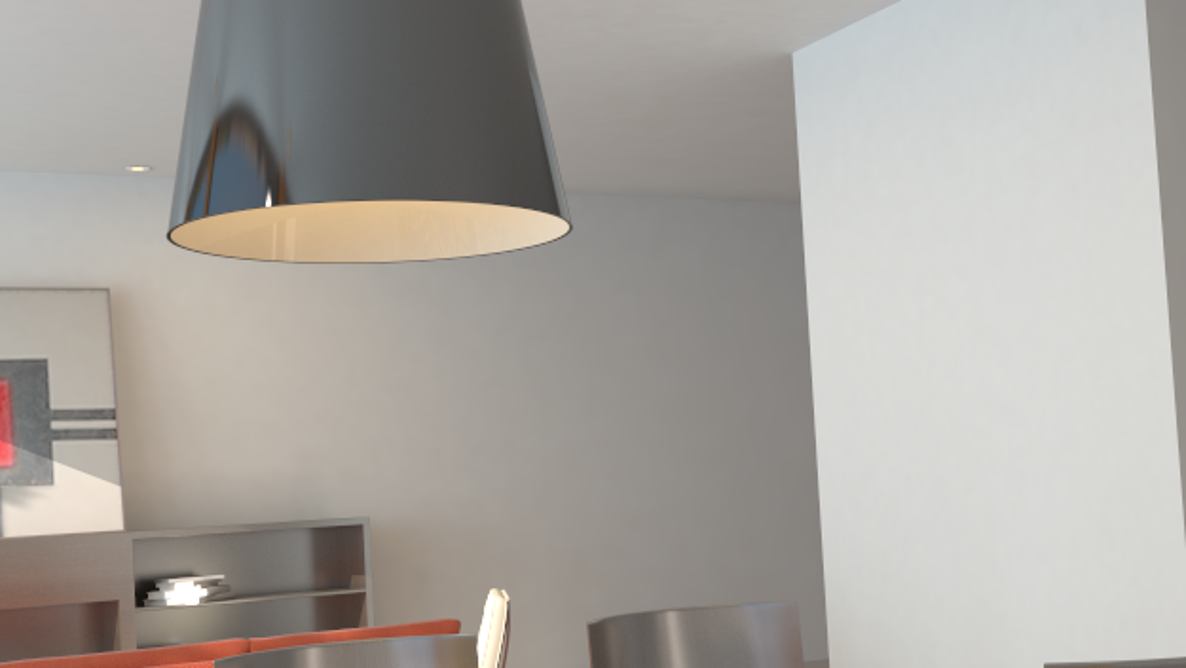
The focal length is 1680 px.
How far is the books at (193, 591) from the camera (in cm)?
895.7
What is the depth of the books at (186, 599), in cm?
895.5
